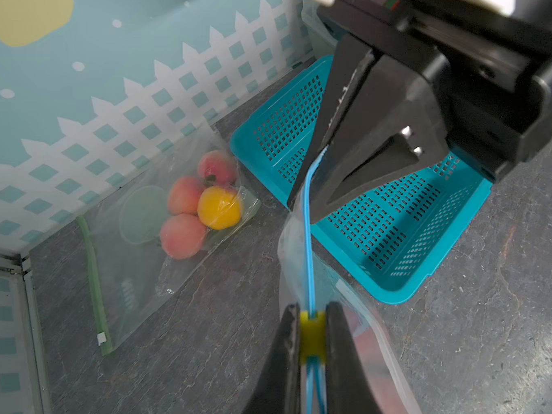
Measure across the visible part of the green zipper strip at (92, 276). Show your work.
Actual size ≈ 25.7 cm
Edges: (81, 215), (108, 354)
Size in pixels = √((108 - 81)² + (354 - 215)²) = 142 px
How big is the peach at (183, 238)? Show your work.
Actual size ≈ 7.0 cm
Edges: (167, 220), (197, 252)
Size in pixels = √((197 - 167)² + (252 - 220)²) = 44 px
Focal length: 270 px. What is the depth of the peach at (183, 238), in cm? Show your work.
Distance = focal length · actual size / size in pixels = 270 · 7.0 / 44 = 43.0 cm
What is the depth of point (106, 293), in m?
0.465
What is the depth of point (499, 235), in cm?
42.9
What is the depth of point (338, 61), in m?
0.117
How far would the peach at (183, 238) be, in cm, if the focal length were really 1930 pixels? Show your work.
Distance = focal length · actual size / size in pixels = 1930 · 7.0 / 44 = 307.0 cm
